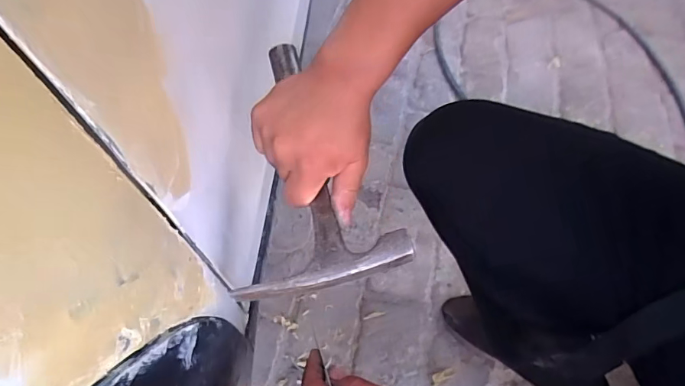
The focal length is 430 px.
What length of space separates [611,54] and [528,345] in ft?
3.05

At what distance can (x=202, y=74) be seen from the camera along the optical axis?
110.1 centimetres

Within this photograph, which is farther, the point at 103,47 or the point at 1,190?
the point at 103,47

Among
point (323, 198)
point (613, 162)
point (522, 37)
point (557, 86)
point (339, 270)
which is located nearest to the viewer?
point (339, 270)

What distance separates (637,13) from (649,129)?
1.564 feet

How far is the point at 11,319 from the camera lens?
15.3 centimetres

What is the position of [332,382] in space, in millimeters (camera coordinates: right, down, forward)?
(-8, 159, 363)

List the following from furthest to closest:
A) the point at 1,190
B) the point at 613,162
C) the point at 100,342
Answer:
the point at 613,162
the point at 100,342
the point at 1,190

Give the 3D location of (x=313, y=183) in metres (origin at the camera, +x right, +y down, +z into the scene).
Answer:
(-0.025, -0.009, 0.373)

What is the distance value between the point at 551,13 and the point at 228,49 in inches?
38.47

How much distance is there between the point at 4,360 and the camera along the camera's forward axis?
5.89 inches

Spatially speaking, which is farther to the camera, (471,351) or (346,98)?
(471,351)

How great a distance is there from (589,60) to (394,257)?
1.10 m

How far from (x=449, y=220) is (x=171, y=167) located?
308mm

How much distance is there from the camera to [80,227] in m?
0.19

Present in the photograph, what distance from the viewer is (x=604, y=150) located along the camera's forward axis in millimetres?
463

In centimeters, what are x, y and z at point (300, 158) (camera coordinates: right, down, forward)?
(-3.5, -2.9, 36.0)

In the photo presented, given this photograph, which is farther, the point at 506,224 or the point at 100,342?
the point at 506,224

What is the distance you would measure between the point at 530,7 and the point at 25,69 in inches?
57.62

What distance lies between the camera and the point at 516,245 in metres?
0.47

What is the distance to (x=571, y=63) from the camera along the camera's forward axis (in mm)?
1152

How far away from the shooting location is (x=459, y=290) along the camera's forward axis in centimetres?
81.8

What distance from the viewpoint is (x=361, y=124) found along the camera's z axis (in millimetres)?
376
